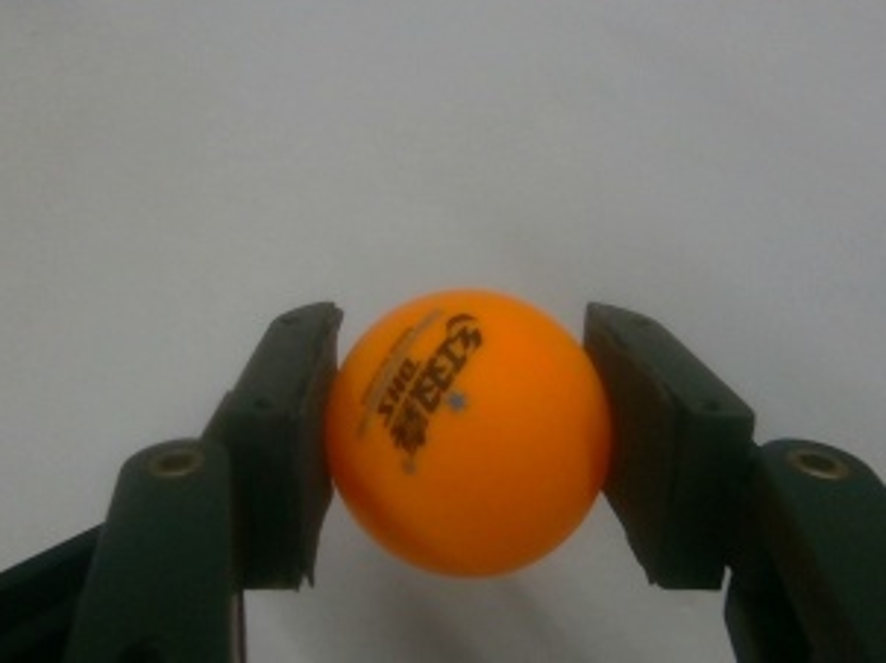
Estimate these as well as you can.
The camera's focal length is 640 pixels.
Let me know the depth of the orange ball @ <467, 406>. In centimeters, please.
7.5 centimeters
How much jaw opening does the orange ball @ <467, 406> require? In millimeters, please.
36 millimeters
